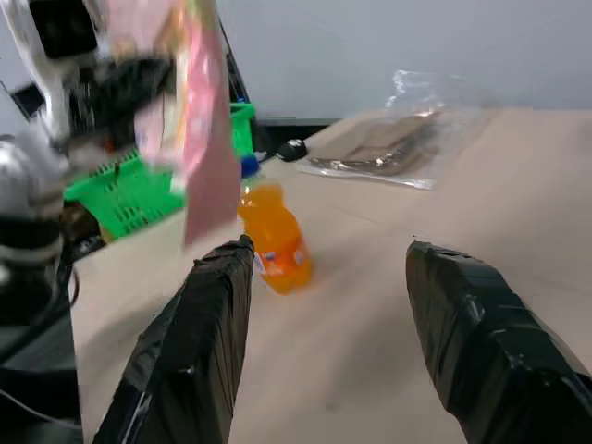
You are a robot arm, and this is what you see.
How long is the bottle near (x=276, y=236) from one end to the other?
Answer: about 14.2 cm
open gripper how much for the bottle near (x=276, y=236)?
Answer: about 5.1 cm
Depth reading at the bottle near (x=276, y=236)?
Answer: about 35.5 cm
